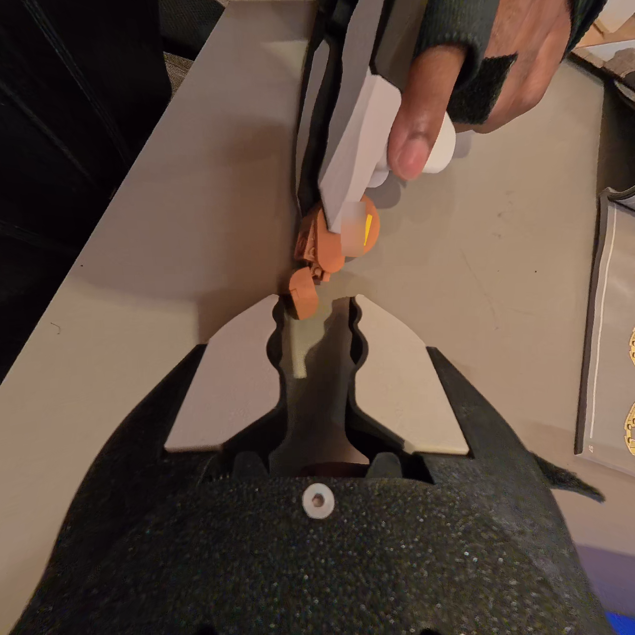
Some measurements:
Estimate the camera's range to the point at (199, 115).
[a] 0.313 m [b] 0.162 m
b
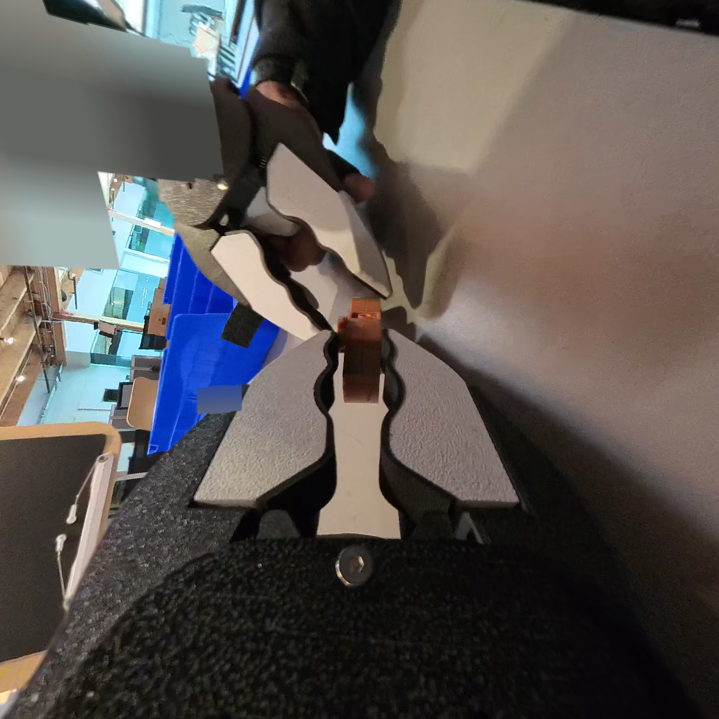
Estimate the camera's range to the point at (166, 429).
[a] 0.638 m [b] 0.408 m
b
